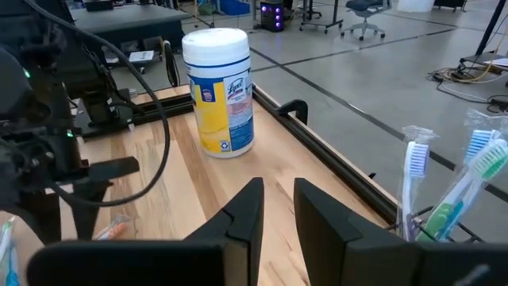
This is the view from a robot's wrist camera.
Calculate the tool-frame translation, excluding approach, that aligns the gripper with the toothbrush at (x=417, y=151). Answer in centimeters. right: 13.1 cm, then down: 2.8 cm
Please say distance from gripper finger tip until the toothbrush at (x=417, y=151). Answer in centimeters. 17.3 cm
